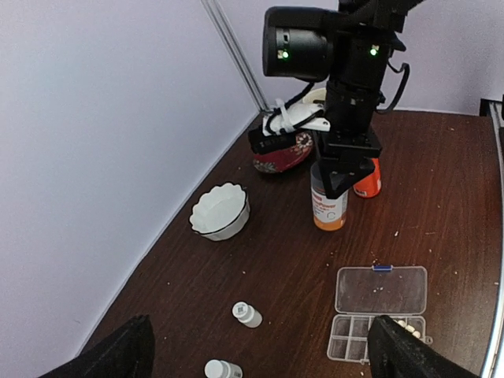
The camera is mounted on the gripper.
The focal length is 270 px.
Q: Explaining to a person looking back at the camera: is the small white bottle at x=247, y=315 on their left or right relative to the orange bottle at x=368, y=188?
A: right
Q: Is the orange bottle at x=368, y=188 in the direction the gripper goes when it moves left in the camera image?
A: no
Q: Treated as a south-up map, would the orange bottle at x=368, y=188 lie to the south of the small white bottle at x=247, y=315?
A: yes
